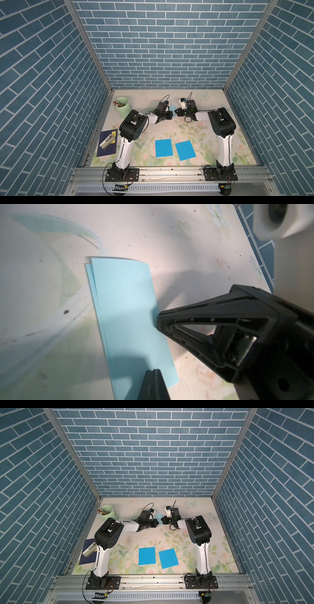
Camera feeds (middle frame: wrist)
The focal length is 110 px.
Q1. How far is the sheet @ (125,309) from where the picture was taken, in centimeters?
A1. Roughly 10.3 centimeters from the viewpoint.

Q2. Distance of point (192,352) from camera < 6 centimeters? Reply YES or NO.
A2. NO

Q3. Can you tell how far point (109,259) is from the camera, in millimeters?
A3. Looks like 106 millimeters.

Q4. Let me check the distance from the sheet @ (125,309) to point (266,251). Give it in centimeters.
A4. I'd say 57.4 centimeters.

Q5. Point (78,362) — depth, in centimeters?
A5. 7.7 centimeters, roughly.

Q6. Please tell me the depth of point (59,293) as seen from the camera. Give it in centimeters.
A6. About 8.1 centimeters.

